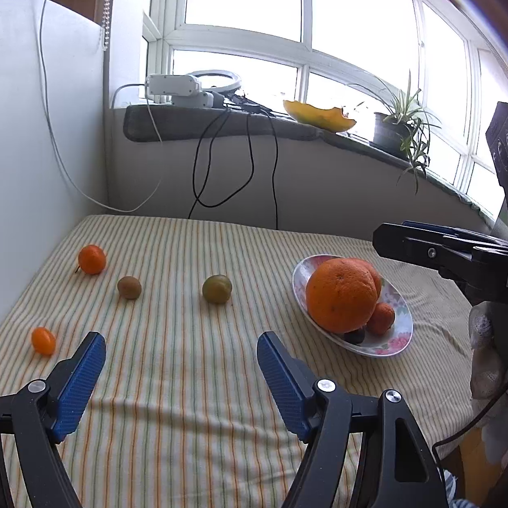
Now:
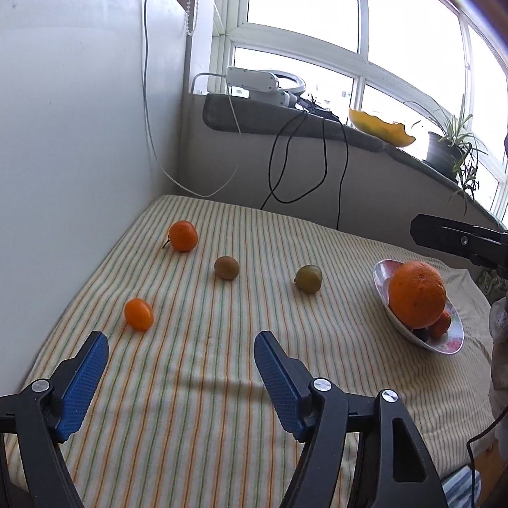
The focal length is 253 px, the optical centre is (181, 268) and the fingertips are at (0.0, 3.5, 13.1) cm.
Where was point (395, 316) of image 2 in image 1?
[314, 321]
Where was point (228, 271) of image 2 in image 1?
[129, 291]
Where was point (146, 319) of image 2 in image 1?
[48, 346]
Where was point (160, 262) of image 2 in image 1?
[71, 287]
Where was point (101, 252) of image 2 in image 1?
[20, 283]
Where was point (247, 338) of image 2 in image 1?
[139, 358]
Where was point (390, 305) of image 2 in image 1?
[307, 310]
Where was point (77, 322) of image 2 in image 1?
out of view
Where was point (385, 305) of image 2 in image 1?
[303, 309]
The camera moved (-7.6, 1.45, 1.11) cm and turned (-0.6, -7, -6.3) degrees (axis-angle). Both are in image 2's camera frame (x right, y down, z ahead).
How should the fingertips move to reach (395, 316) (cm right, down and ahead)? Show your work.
Same point in image 1: (314, 321)
Lens distortion: too large to triangulate
Depth by eye ≈ 18.9 cm
Right of the camera ≈ 22.3 cm
Down from the camera ≈ 5.0 cm
From the fingertips = (right, down, depth) − fingertips = (22.3, 5.0, 18.9) − (0.0, 3.5, 13.1) = (22.3, 1.5, 5.8) cm
Between the fingers? no
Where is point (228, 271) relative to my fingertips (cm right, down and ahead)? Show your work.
Same point in image 1: (129, 291)
Lens distortion: small
Without the rotation = (129, 291) rotated by (0.6, 7, 6.3) degrees = (159, 284)
Disparity in x = 159 − 228 = -69 px
Pixels from centre = 159 − 181 = -22 px
Depth = (focal length × move right − pixels from centre × move ahead) / disparity = (253 × (-7.6) − (-22) × 1.11) / (-69) = (-1922.8 − (-24.42)) / (-69) = -1898.38 / (-69) = 27.5 cm
Right of the camera = (x − centre x) × depth / focal length = (228 − 181) × 27.5 / 253 = 5.1 cm
Down from the camera = (y − centre y) × depth / focal length = (271 − 268) × 27.5 / 253 = 0.3 cm
From the fingertips = (right, down, depth) − fingertips = (5.1, 0.3, 27.5) − (0.0, 3.5, 13.1) = (5.1, -3.2, 14.4) cm
Between the fingers? no
